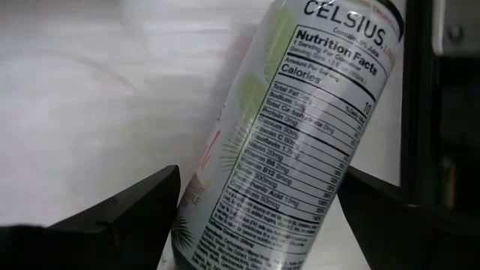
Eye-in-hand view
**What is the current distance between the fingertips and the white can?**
4.4 centimetres

